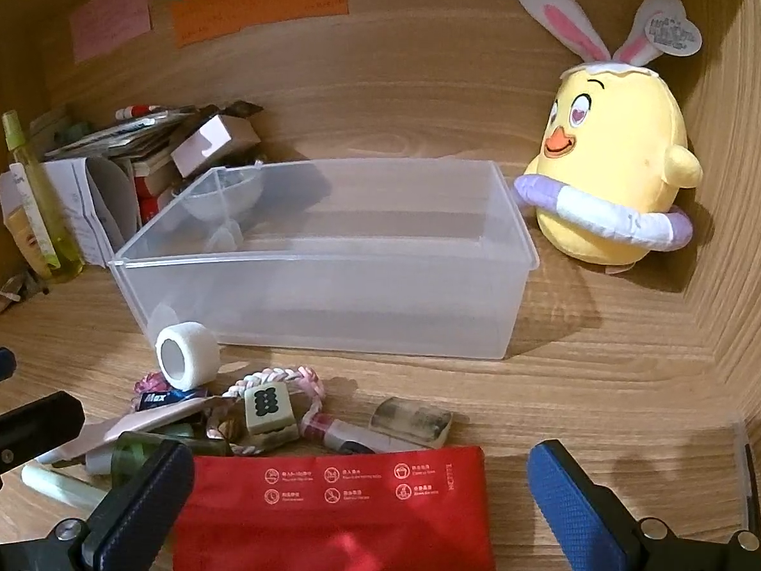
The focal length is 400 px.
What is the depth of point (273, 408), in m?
0.196
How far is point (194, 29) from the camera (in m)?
0.319
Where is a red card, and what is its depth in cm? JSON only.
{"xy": [400, 520], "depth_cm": 13.4}
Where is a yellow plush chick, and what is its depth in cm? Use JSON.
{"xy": [614, 141], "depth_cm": 21.2}
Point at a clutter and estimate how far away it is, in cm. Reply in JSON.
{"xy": [425, 424], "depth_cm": 19.4}
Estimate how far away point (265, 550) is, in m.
0.130
